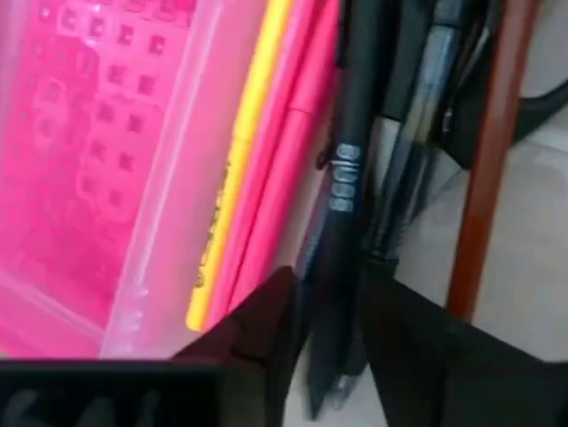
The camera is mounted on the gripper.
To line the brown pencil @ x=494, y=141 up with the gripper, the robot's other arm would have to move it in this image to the left.
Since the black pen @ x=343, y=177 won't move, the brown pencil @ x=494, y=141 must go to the left in the image to meet it.
